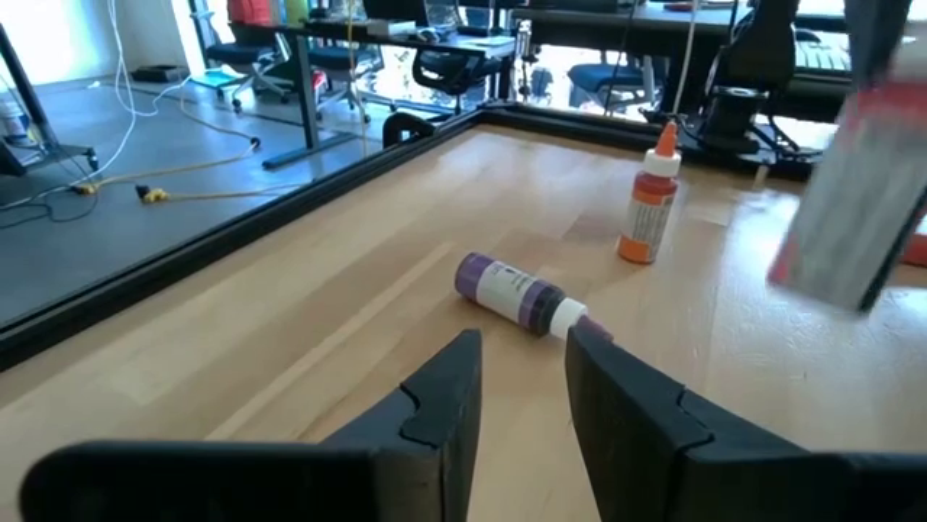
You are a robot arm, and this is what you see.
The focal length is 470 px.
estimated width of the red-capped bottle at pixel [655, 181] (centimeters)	3
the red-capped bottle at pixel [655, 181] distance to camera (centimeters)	38
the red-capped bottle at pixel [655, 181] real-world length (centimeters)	12
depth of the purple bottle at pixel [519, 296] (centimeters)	32
